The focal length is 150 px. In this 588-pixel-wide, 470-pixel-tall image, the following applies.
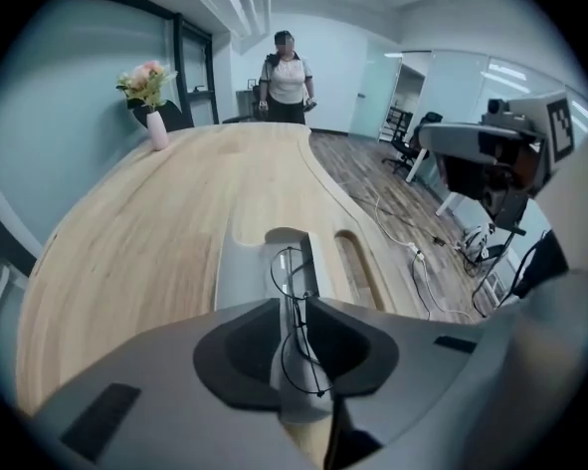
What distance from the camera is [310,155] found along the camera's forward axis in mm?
343

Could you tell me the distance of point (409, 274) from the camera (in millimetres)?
914

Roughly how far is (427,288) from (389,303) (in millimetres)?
1159

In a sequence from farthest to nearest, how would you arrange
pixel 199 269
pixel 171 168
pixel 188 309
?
pixel 171 168 → pixel 199 269 → pixel 188 309

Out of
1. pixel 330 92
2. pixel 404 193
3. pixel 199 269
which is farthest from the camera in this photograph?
pixel 330 92

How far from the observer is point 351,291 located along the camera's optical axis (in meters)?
0.145

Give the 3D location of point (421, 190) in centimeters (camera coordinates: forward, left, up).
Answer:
(175.4, -186.5, 63.2)

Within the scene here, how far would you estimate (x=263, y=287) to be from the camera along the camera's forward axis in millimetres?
140

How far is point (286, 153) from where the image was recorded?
33.7cm

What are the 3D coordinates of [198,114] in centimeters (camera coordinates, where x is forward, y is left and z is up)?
(122.8, 108.3, 136.0)

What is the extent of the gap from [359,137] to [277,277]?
399.6cm

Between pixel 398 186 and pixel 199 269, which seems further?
pixel 398 186

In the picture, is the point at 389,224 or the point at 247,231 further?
the point at 389,224

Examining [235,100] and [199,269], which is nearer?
[199,269]

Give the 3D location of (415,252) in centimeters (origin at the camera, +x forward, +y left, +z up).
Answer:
(103.8, -99.7, -15.1)

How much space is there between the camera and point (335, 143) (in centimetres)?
248.0

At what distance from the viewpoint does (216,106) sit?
147.1 cm

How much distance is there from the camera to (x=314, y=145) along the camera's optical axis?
89.82 inches

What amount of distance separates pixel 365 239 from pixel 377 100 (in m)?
3.968

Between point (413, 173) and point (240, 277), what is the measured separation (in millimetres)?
2611

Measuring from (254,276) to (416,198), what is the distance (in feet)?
7.292

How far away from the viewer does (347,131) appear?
2.855m

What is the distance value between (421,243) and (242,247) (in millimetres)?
1533
